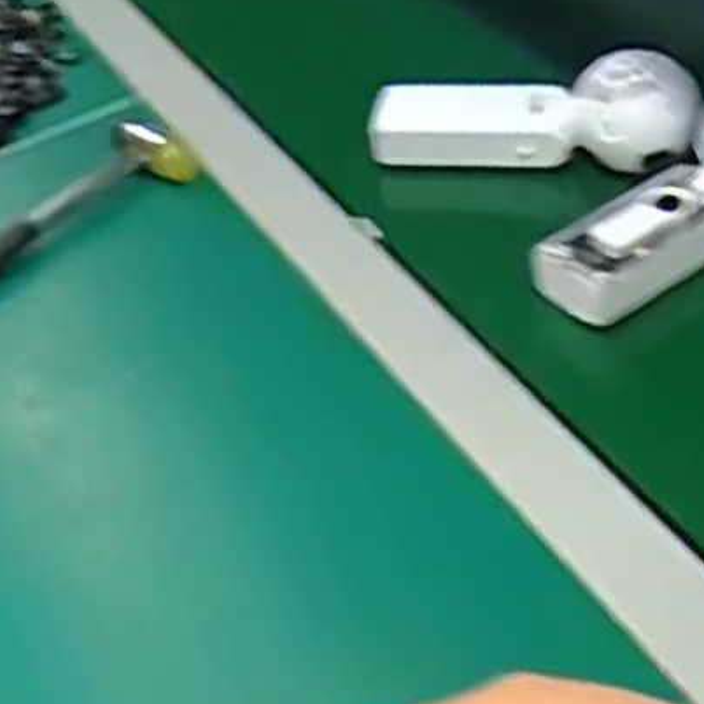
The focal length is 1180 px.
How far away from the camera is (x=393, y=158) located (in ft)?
2.191

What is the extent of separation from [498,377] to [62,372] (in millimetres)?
267

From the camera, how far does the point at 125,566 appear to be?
23.04 inches

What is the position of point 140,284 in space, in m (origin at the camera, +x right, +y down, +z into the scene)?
(-0.108, -0.035, 0.612)

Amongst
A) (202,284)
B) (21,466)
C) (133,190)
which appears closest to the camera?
(21,466)

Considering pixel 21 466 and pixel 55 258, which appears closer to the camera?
pixel 21 466

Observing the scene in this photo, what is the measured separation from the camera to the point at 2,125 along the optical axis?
0.749 metres

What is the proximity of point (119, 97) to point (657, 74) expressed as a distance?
35.1 cm

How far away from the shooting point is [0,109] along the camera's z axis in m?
0.758

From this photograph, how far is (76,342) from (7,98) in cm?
24.9

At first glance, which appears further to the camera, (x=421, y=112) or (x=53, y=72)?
(x=53, y=72)

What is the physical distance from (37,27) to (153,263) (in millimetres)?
317

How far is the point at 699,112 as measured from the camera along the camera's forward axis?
23.60 inches

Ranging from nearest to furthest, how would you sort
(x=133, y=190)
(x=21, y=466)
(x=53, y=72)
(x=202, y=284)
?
(x=21, y=466) < (x=202, y=284) < (x=133, y=190) < (x=53, y=72)

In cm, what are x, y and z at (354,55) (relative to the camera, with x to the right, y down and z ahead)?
(0.3, -31.5, 124.5)

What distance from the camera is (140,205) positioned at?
0.671 metres

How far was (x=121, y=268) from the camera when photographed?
2.048 ft

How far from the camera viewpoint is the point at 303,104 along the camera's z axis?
1.266 meters

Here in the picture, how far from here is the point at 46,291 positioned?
0.631 meters

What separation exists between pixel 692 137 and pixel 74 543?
1.213 feet

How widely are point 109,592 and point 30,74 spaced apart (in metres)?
0.375

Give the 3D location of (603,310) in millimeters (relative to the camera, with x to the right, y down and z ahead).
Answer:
(116, -19, 542)

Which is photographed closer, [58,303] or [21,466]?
[21,466]
